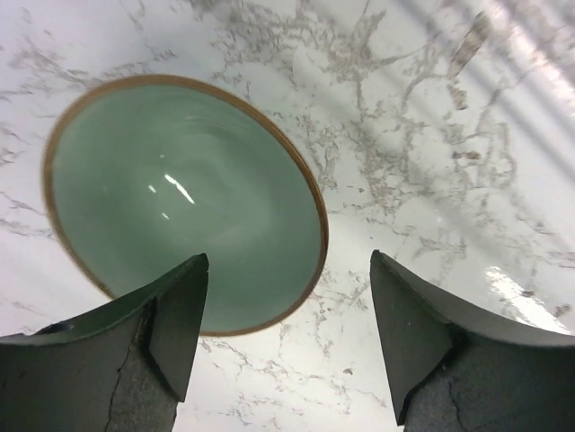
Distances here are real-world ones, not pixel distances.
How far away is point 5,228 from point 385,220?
0.836 feet

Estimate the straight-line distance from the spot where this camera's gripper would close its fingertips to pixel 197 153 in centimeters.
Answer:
7.1

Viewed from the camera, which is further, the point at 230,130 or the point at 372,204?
the point at 372,204

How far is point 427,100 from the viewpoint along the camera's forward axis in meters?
0.166

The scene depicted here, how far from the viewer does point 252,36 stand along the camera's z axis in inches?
6.42

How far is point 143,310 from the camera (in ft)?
0.286

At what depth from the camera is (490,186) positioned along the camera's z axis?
18.1cm

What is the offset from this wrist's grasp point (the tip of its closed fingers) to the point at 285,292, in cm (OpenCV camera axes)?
(-0.2, 1.6, 1.2)

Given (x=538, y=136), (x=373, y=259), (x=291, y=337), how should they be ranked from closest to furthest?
(x=373, y=259) < (x=538, y=136) < (x=291, y=337)

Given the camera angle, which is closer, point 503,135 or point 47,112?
point 503,135

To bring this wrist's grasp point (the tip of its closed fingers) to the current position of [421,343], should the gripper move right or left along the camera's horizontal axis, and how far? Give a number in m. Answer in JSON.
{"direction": "right", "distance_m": 0.035}

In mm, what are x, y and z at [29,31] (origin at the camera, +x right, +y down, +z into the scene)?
(-133, -94, 176)

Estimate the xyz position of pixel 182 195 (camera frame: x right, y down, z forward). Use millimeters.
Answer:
(-58, -11, 184)

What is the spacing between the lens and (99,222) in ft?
0.533

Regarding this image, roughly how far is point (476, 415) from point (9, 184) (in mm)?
273

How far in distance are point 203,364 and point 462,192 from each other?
0.229 meters

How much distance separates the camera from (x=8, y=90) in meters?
0.192

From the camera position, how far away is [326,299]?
23.2 cm

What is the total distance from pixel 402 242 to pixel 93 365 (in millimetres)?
172

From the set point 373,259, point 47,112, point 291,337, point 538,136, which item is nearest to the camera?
point 373,259

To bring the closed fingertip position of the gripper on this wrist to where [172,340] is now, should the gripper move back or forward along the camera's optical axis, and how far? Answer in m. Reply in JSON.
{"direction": "back", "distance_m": 0.044}

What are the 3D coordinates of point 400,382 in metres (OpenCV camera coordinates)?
(0.034, 0.051, 0.109)

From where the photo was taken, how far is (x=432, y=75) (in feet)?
0.526

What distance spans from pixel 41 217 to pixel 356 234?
0.676ft

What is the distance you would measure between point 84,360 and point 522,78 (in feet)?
0.624

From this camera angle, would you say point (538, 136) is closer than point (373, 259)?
No

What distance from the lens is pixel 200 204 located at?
187 millimetres
